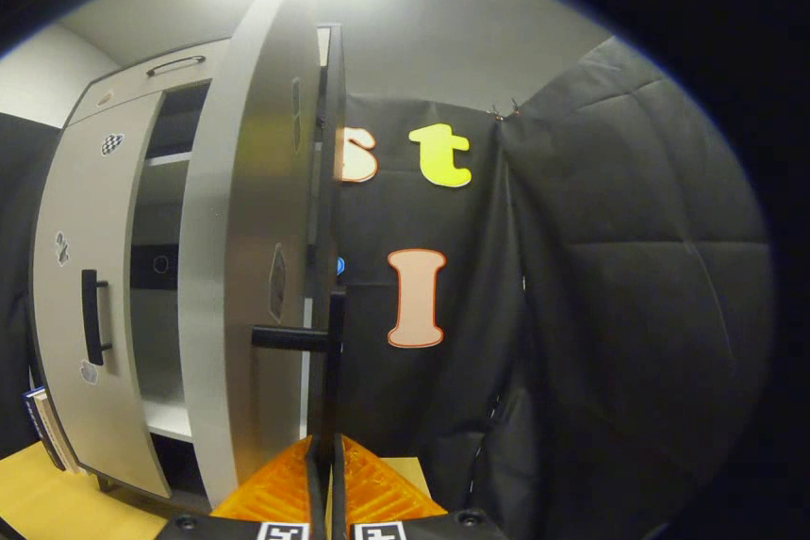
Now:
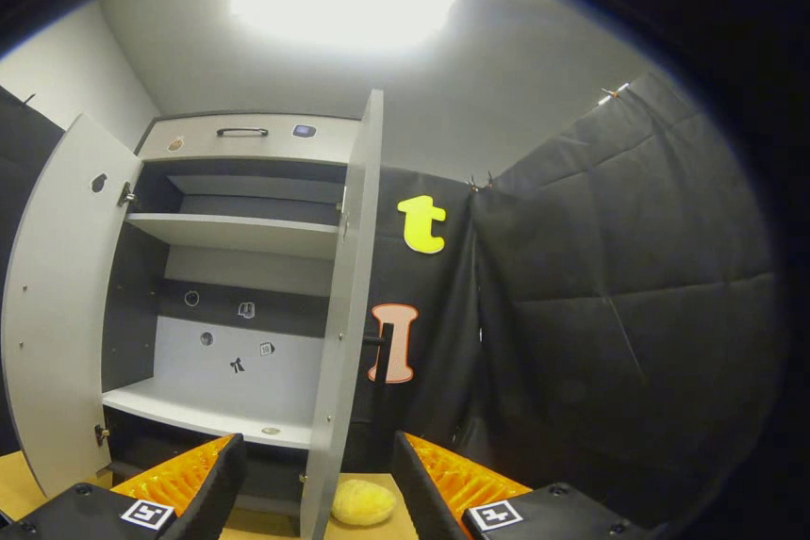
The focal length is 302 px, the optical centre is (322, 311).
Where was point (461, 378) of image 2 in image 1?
[501, 339]
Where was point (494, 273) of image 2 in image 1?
[534, 211]
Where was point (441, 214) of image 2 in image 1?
[463, 143]
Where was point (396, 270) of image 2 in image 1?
[415, 209]
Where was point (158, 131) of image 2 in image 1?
[92, 91]
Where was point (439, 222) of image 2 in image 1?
[462, 152]
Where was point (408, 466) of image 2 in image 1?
on the gripper
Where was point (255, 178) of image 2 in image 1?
hidden
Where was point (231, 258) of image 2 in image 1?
hidden
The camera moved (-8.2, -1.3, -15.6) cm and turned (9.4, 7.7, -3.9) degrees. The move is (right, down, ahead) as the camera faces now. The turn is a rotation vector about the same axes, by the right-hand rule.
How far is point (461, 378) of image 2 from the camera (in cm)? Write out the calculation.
Match in image 1: (501, 339)
Lens distortion: too large to triangulate
Depth by eye ≈ 92.2 cm
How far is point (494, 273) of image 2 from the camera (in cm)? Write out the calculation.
Match in image 1: (534, 211)
Lens distortion: too large to triangulate
Depth by eye ≈ 86.7 cm
